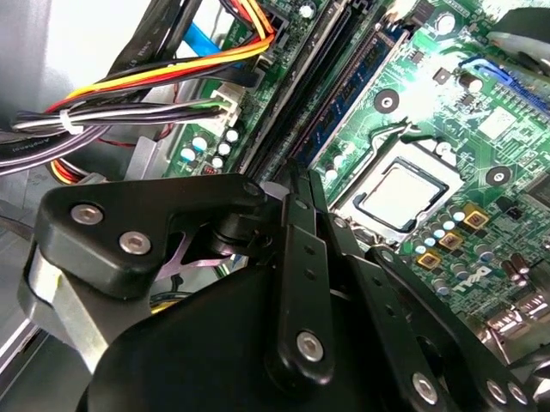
How much distance separates the camera from point (521, 149) in centimeters? No need to be exact. About 17 centimetres.
Find the depth of point (316, 127). Use centimeters. No need to be exact. About 17 centimetres.
What's the camera depth reading for point (349, 371) in centimeters? No need to be exact. About 7 centimetres.
What's the 3D distance point (521, 237) to point (316, 127) in centimeters? No need to be exact. About 14 centimetres.
How far away does point (521, 237) sit from the point where this was shot in centimeters? No need to be exact. About 20 centimetres.
